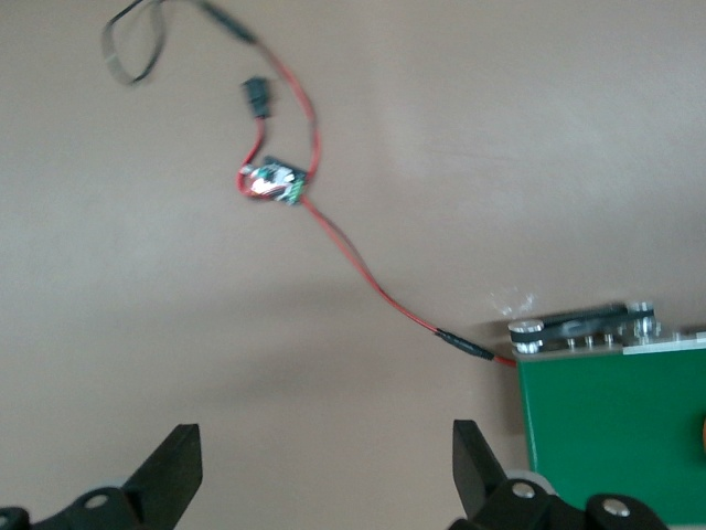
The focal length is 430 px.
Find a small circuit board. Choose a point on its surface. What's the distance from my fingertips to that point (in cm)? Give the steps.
Where the fingertips would meet: at (329, 431), depth ≈ 16.4 cm
Small circuit board: at (278, 181), depth ≈ 42.2 cm
Ahead = object depth - fingertip depth = 42.2 - 16.4 = 25.8 cm
Right of the fingertips ≈ -6.7 cm
Down from the fingertips ≈ -14.9 cm
Total distance = √(ahead² + right² + down²) = √(25.8² + (-6.7)² + (-14.9)²) = 30.5 cm
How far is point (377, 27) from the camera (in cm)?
40.1
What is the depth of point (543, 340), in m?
0.35
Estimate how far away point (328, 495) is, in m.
0.47
